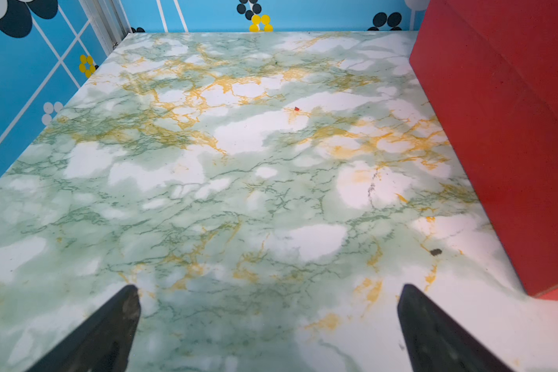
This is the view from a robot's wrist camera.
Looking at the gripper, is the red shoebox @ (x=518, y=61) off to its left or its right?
Right.
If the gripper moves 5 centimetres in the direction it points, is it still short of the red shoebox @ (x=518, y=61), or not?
Yes.
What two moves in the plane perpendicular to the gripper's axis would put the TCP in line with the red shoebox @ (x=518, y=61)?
Right: 15.7 centimetres / up: 6.0 centimetres.
